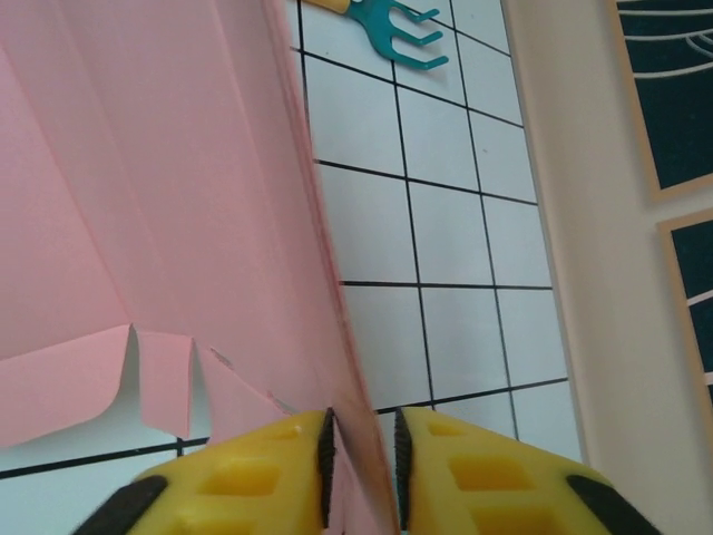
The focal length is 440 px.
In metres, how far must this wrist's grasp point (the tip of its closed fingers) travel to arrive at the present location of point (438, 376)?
0.296

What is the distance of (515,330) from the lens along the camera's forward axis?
444 mm

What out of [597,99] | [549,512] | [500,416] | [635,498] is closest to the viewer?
[549,512]

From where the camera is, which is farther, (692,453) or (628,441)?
(628,441)

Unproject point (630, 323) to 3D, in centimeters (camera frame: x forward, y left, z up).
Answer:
(46.1, -28.9, -5.4)

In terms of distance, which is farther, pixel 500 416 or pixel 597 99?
pixel 597 99

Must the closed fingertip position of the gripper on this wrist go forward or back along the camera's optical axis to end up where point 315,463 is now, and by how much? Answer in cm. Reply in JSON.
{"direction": "back", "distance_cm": 2.5}

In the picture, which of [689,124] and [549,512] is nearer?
[549,512]

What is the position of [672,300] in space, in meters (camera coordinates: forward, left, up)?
(0.430, -0.312, -0.028)

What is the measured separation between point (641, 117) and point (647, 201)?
90mm

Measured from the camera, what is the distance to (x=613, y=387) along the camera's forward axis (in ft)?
1.546

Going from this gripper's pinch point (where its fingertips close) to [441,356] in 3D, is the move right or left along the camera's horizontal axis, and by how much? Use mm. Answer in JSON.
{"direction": "right", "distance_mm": 72}

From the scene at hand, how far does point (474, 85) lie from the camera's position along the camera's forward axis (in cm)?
49.7

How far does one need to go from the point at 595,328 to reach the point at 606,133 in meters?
0.219

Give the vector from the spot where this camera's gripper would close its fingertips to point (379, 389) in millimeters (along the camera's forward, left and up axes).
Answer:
(248, -16, -56)

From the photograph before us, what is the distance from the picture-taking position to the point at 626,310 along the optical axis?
1.521 feet

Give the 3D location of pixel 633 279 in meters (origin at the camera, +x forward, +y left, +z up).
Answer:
(0.460, -0.292, -0.007)

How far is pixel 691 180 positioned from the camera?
42.1cm

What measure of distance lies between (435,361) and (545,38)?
0.449 m

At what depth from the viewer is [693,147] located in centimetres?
42.2

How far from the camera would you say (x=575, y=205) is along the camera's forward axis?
514 millimetres

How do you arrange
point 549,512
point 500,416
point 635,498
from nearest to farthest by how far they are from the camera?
point 549,512 → point 500,416 → point 635,498

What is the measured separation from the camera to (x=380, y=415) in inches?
13.22

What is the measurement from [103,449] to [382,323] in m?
0.206

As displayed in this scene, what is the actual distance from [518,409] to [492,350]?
0.063 meters

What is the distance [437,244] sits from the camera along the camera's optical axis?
409 mm

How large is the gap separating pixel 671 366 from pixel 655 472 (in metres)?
0.108
